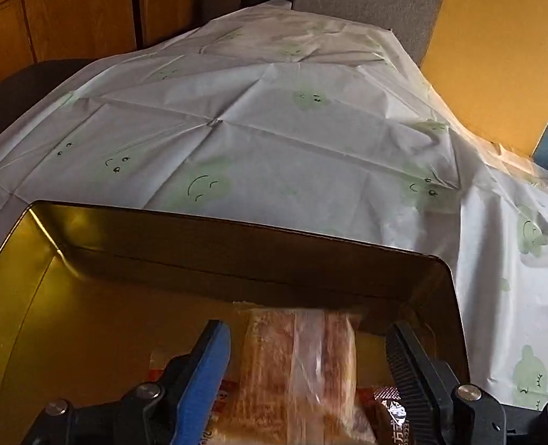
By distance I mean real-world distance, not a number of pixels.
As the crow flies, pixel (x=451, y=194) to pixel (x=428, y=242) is 63 mm.
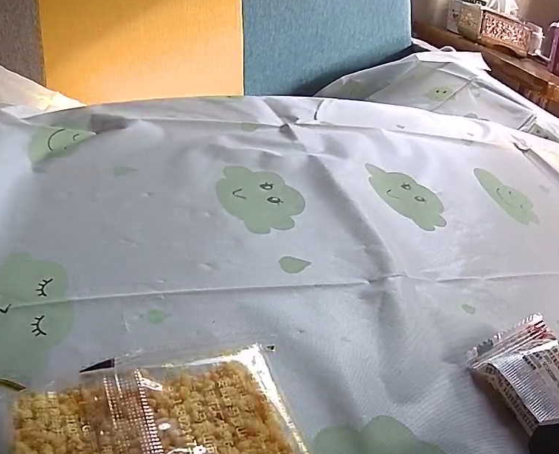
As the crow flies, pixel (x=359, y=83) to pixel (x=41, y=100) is 584 mm.
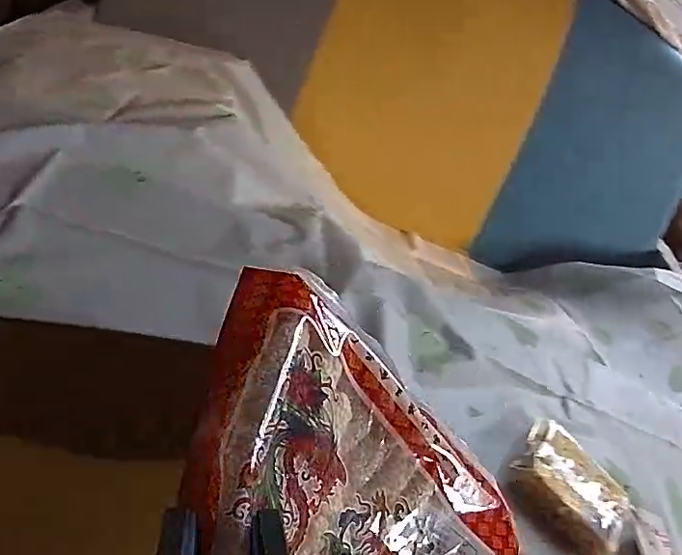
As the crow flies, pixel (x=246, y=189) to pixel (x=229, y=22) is 505 mm.
